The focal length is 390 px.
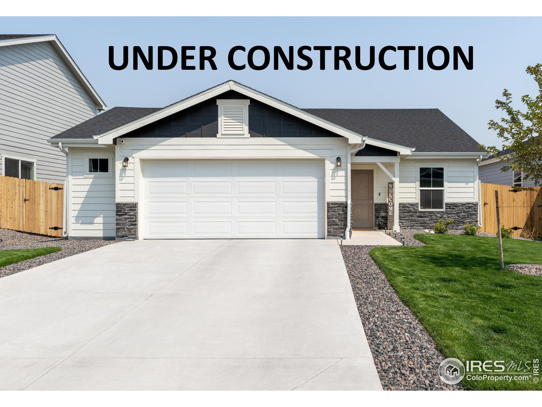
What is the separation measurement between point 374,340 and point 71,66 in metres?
19.2

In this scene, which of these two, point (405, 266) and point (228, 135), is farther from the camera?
point (228, 135)

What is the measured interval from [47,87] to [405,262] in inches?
653

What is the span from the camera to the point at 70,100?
60.8ft

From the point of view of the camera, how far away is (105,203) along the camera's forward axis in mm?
12164

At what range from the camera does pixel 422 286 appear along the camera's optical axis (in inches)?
235

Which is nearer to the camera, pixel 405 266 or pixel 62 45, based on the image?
pixel 405 266

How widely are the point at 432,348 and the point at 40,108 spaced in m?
17.8

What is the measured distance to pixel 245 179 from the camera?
11.7 metres

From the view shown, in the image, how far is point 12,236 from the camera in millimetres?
12898

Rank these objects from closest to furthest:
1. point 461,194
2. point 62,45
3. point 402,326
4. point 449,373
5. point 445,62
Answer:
point 449,373, point 402,326, point 445,62, point 461,194, point 62,45

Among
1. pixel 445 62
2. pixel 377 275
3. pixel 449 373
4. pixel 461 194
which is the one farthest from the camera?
pixel 461 194

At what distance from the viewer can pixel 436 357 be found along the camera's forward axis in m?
3.60

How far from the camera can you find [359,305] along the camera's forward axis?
524 centimetres

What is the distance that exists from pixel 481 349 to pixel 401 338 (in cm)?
73

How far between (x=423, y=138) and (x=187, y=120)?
8.92 m

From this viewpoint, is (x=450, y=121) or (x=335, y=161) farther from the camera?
(x=450, y=121)

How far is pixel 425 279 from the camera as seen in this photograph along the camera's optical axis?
6434 millimetres

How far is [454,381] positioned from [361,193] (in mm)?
11729

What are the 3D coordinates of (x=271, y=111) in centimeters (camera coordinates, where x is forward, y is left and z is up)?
(1150, -1, 270)

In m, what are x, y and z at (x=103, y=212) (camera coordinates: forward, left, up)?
(12.17, 5.18, -0.28)

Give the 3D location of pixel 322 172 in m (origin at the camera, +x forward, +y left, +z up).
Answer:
(11.70, -1.52, 0.91)

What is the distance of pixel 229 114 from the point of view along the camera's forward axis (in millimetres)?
11477
